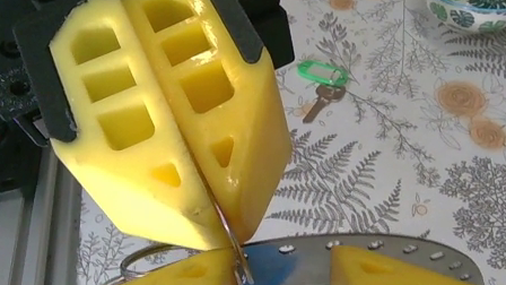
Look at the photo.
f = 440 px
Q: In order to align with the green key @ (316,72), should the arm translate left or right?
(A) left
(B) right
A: B
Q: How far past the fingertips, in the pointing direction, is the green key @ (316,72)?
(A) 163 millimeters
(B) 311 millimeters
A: B
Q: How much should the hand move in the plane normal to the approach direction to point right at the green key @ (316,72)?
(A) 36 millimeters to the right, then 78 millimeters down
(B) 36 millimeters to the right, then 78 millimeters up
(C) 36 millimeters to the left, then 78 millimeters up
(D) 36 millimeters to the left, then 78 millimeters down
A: A
